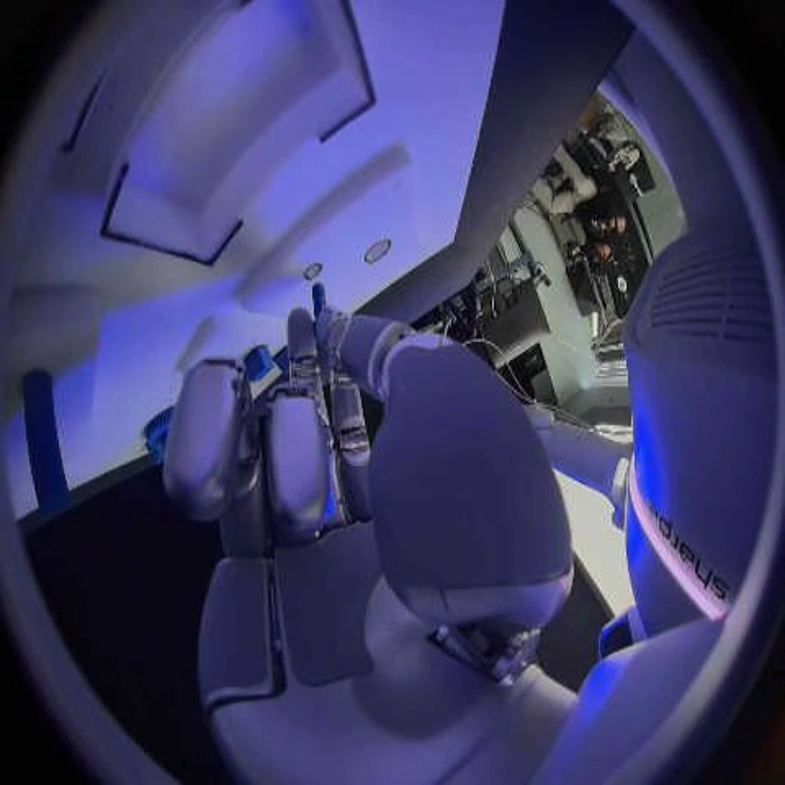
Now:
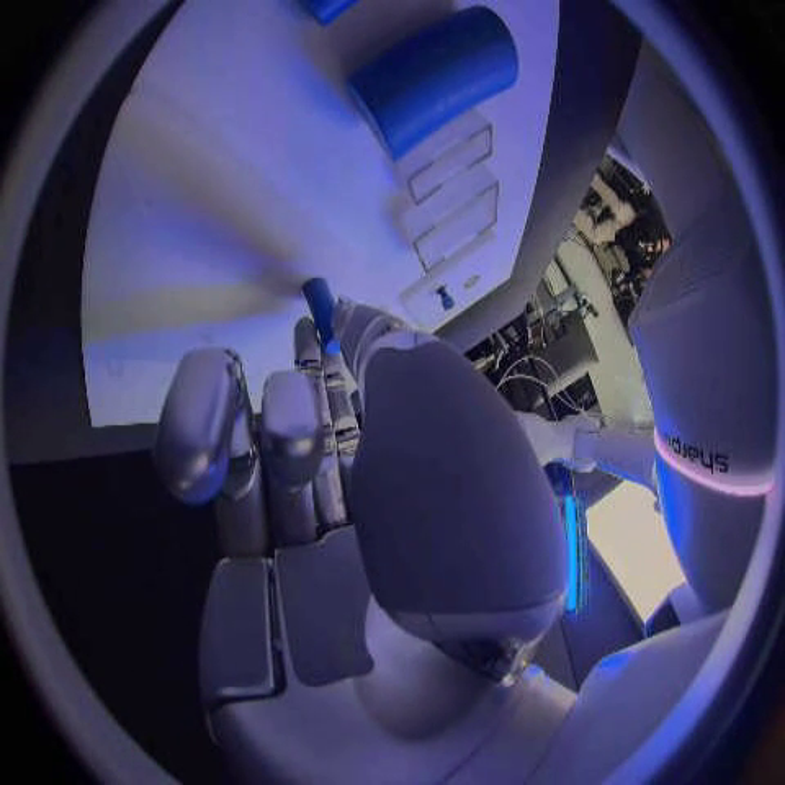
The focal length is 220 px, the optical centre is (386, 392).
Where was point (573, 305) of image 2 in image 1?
[526, 273]
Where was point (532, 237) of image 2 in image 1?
[485, 185]
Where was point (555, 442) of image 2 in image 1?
hidden
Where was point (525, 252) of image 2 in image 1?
[474, 208]
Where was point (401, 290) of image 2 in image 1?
[225, 292]
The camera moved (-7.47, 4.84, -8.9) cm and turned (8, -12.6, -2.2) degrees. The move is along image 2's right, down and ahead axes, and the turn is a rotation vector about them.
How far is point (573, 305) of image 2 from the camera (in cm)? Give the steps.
In image 1: (526, 273)
Lens distortion: too large to triangulate
Estimated depth ~ 121.4 cm
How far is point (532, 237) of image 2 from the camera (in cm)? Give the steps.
In image 1: (485, 185)
Lens distortion: too large to triangulate
Estimated depth ~ 23.0 cm
